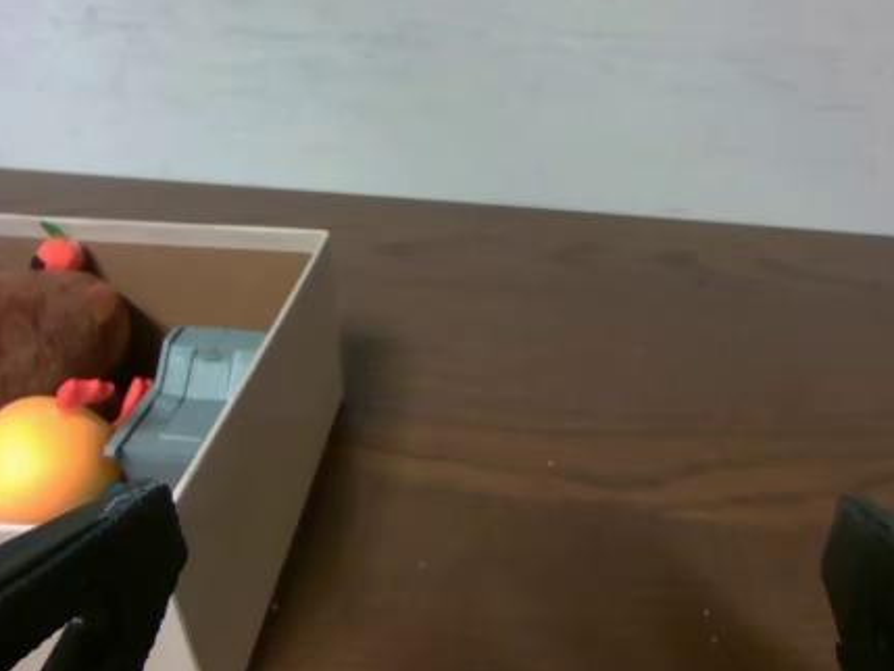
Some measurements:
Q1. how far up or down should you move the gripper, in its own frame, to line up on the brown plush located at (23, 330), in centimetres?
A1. 5.6 centimeters down

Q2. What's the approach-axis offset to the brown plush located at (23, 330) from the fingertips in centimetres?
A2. 17.2 centimeters

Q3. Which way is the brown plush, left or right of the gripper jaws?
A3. Left

